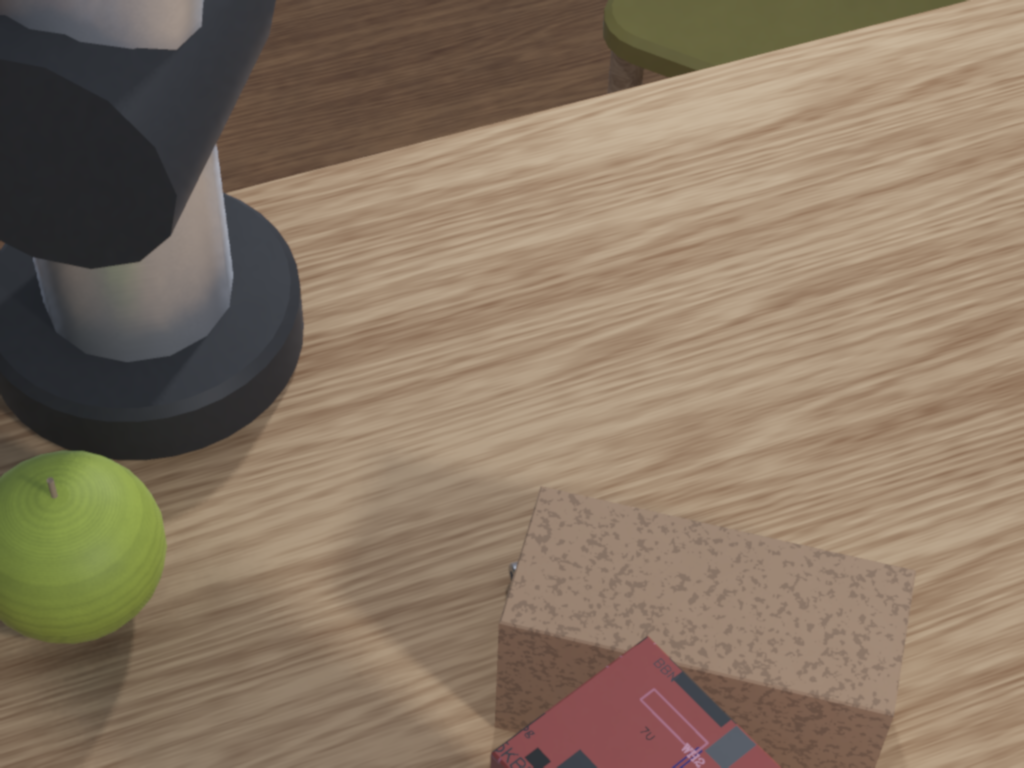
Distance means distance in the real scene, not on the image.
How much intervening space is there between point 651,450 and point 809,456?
2.67 inches

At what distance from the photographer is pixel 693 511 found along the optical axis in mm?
824

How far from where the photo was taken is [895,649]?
694mm

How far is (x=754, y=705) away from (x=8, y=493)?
0.947 feet

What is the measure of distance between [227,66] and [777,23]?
908mm

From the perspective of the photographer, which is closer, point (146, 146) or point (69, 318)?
point (146, 146)

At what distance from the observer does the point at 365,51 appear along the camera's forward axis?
7.249 feet

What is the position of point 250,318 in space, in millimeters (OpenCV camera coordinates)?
(-111, -28, 837)

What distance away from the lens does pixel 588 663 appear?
703 mm

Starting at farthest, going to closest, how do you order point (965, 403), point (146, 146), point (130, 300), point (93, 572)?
1. point (965, 403)
2. point (130, 300)
3. point (93, 572)
4. point (146, 146)

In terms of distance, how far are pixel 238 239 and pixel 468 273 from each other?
0.108 metres

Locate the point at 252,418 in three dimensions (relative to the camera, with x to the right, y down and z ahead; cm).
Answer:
(-11.1, 1.5, 84.0)

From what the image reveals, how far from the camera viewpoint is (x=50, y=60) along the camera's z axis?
0.670 m

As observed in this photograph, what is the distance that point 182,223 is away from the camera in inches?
30.44

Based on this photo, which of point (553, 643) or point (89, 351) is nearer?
point (553, 643)

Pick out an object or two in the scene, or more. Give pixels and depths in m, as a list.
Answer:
- box (716, 617): 0.700 m

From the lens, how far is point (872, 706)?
680 mm

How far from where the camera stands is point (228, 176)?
208.4cm
